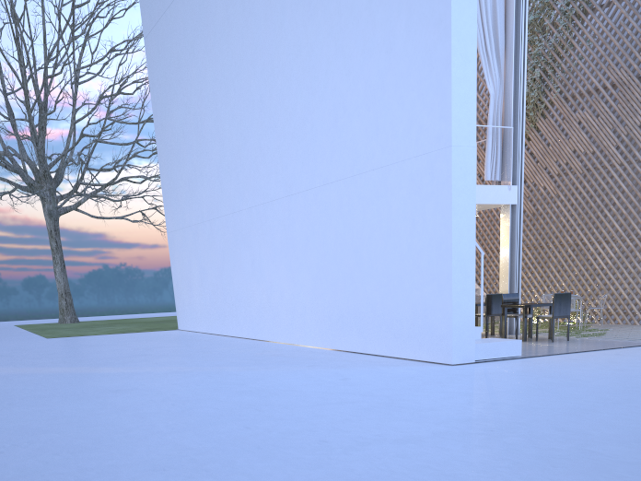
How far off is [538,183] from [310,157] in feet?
12.4

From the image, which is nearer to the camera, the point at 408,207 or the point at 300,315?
the point at 408,207

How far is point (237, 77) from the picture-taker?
9131mm

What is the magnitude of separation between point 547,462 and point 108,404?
108 inches

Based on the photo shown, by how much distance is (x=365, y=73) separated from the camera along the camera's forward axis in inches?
258

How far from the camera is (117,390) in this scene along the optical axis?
4932 millimetres

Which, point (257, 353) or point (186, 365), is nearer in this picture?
point (186, 365)

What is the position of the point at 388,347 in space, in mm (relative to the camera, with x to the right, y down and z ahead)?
(536, 801, 6246)

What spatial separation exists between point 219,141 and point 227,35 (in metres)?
1.05

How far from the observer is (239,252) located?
9415mm

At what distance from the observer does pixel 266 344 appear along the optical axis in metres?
8.39

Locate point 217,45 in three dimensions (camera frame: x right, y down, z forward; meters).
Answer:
(-1.07, -1.91, 9.62)

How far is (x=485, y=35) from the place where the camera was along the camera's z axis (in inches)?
316

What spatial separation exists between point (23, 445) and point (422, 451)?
1688 millimetres

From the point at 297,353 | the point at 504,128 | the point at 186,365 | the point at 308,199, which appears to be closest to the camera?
the point at 186,365

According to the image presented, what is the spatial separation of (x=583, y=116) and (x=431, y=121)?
448cm

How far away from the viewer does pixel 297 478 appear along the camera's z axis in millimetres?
2341

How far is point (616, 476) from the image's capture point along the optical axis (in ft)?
7.05

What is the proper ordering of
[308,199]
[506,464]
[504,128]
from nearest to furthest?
[506,464] → [308,199] → [504,128]

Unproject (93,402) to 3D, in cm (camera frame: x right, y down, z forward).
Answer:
(-131, 88, 442)

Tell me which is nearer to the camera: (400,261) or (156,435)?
(156,435)

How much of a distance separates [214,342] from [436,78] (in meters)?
4.48

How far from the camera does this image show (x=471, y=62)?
5.55 metres
